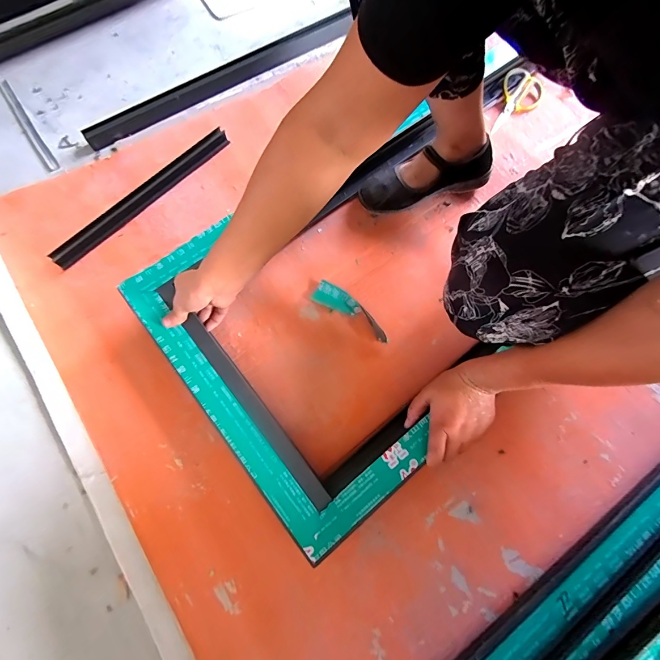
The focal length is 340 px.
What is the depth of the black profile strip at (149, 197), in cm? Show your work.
Opposite edges: (55, 263), (225, 135)
True size ≈ 39.5 cm
Apparent size = √((225 − 55)² + (263 − 135)²) = 213 px
Depth = focal length × true size / apparent size = 340 × 39.5 / 213 = 63.1 cm
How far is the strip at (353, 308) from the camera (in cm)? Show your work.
Opposite edges: (311, 294), (387, 339)
True size ≈ 15.1 cm
Apparent size = √((387 − 311)² + (339 − 294)²) = 88 px
Depth = focal length × true size / apparent size = 340 × 15.1 / 88 = 58.3 cm
